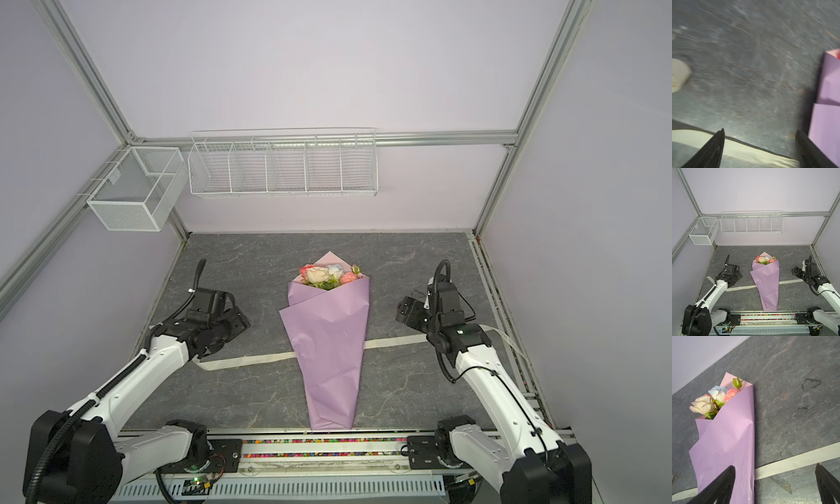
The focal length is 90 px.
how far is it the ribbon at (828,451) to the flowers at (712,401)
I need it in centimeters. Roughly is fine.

35

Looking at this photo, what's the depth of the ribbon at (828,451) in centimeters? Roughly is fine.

18

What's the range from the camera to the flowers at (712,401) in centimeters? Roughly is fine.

34

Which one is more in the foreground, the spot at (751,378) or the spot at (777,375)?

spot at (777,375)

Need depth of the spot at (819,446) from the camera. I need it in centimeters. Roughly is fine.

19

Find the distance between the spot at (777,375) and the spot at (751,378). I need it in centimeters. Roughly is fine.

11

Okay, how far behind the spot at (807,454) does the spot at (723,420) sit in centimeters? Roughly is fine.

10

